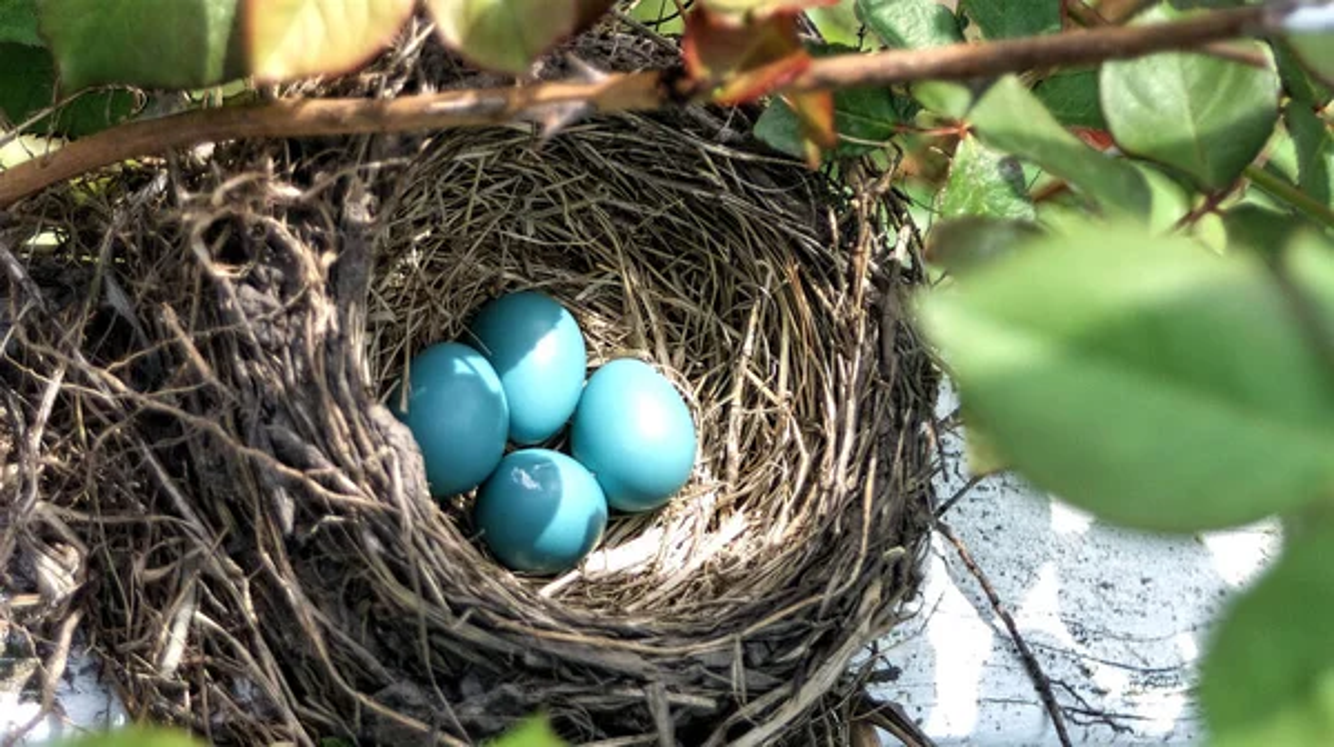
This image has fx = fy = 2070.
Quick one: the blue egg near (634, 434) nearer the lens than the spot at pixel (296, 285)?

No.

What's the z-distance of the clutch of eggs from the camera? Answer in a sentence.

The image puts the clutch of eggs at a depth of 14.5in.

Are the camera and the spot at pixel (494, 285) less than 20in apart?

Yes.

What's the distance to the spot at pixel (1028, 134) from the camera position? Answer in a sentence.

The camera sees the spot at pixel (1028, 134) at a depth of 9.2in.

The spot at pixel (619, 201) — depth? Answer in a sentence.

The camera's distance to the spot at pixel (619, 201) comes out to 14.3in.

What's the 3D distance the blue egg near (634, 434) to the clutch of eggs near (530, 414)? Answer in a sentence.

The blue egg near (634, 434) and the clutch of eggs near (530, 414) are 0.8in apart.

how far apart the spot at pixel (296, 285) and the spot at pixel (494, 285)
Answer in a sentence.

The direct distance between the spot at pixel (296, 285) and the spot at pixel (494, 285) works out to 3.0in.

